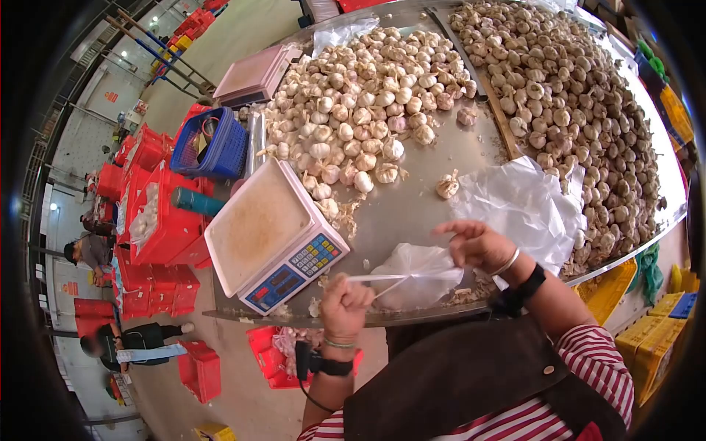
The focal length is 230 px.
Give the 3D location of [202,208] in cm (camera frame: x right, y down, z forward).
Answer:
(-48.9, -4.3, 56.7)

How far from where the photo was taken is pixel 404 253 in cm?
39.9

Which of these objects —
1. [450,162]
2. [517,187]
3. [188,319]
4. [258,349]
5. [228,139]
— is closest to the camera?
[517,187]

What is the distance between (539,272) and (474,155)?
14.04 inches

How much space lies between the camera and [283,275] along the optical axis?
53.1cm

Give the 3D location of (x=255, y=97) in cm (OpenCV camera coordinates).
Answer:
(-39.9, -47.3, 68.9)

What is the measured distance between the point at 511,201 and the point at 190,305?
245.8cm

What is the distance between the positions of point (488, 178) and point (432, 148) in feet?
0.565

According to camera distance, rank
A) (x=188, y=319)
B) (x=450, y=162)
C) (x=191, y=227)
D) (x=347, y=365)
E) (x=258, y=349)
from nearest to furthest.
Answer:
1. (x=347, y=365)
2. (x=450, y=162)
3. (x=191, y=227)
4. (x=258, y=349)
5. (x=188, y=319)

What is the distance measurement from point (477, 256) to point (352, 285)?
0.656 ft

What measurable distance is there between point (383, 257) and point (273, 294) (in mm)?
306

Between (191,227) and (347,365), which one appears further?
(191,227)

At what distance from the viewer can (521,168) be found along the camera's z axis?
1.386 ft

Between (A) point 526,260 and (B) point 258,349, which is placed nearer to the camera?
(A) point 526,260

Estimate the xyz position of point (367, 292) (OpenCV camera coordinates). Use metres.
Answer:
(0.010, 0.116, 0.360)

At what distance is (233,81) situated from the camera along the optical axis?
67.3cm

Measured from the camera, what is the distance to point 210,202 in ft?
1.980

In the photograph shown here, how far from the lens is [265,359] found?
1.104 m

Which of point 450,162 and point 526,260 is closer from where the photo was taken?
point 526,260

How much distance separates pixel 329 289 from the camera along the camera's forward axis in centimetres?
34.1

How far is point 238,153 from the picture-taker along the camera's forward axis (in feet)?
2.213

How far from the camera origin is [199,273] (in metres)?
1.793

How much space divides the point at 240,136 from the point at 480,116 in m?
0.769
